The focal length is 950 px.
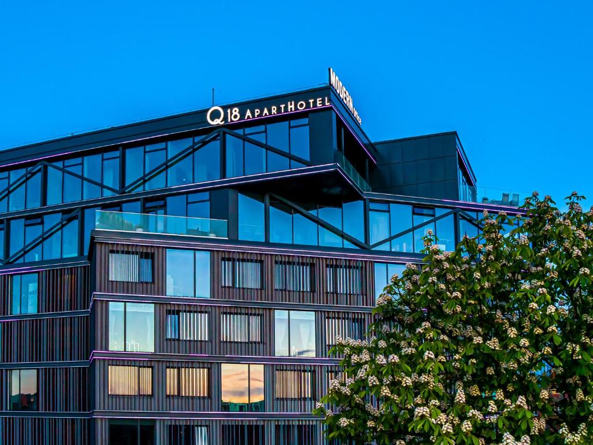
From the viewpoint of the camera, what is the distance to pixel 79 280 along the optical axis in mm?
63375

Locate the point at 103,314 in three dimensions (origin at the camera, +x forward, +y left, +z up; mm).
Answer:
(55656, 11308, -5425)

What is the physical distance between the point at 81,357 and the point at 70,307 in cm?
357

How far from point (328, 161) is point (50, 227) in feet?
68.6

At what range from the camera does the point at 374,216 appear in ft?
209

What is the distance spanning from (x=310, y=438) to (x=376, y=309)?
25196 millimetres

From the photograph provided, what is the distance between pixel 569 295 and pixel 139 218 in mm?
31658

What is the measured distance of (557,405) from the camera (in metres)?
32.0

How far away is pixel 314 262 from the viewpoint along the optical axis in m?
61.0

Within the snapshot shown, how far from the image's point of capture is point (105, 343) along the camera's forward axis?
5544 centimetres

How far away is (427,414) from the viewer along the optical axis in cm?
2983

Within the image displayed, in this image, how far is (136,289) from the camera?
56.7 m

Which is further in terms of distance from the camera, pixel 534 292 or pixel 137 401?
pixel 137 401

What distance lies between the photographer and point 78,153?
65750 millimetres

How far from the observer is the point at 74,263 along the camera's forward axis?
63812 millimetres

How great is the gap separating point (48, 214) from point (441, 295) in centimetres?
3979

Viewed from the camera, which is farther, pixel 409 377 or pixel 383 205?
pixel 383 205

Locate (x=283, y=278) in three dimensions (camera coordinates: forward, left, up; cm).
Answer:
(6019, 83, -355)

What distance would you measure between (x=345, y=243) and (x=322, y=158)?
635 cm

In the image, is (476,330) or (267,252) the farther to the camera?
(267,252)

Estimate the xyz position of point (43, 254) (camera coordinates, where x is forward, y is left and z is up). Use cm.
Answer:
(6612, 1768, -220)
